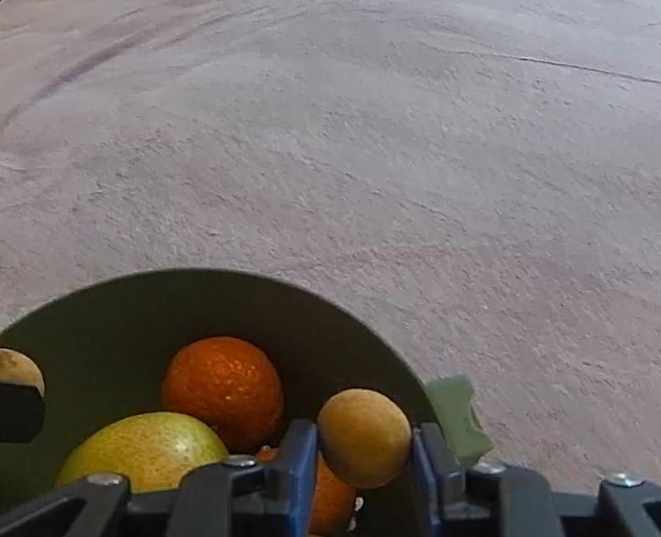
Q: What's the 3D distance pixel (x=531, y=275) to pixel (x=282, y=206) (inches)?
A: 6in
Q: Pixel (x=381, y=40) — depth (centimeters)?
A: 59cm
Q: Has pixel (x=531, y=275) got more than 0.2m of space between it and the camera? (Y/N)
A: Y
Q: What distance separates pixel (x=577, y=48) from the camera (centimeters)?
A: 57cm
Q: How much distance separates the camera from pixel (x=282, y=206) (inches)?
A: 15in
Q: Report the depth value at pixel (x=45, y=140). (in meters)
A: 0.48m
